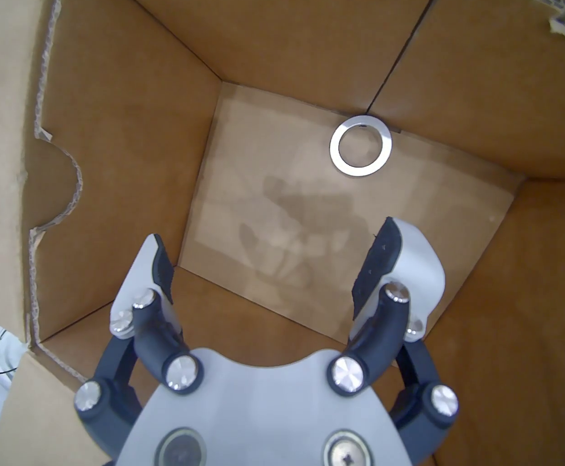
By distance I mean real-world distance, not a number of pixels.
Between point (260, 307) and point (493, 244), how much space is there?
0.232 m

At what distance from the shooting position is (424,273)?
8.4cm

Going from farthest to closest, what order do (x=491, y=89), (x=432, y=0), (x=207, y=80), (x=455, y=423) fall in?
1. (x=207, y=80)
2. (x=455, y=423)
3. (x=491, y=89)
4. (x=432, y=0)

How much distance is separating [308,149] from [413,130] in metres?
0.088

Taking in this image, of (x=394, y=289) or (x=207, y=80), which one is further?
(x=207, y=80)

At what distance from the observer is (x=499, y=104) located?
0.341 ft

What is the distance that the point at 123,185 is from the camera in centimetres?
14.9

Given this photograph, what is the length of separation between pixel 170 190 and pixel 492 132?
255 millimetres

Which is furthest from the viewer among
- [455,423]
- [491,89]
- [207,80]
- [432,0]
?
[207,80]

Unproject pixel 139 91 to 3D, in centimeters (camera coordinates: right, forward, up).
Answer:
(-9.5, 12.9, 9.4)

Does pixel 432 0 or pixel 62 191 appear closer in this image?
pixel 432 0

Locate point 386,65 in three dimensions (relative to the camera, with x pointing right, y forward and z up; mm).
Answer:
(56, 109, 90)

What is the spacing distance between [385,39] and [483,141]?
11.4 cm

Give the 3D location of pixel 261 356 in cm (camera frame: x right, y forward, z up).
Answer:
(-2.0, 19.5, -11.0)

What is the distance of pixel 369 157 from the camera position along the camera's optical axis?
0.618ft

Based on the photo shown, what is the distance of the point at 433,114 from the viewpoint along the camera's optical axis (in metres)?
0.139

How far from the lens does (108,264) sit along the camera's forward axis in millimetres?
164

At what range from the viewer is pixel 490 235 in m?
0.186

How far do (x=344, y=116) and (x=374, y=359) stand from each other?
0.186m

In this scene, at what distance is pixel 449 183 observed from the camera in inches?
7.15

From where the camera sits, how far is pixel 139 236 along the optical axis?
0.185 meters

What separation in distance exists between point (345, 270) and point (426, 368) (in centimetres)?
14.4

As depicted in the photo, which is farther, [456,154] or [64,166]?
[456,154]
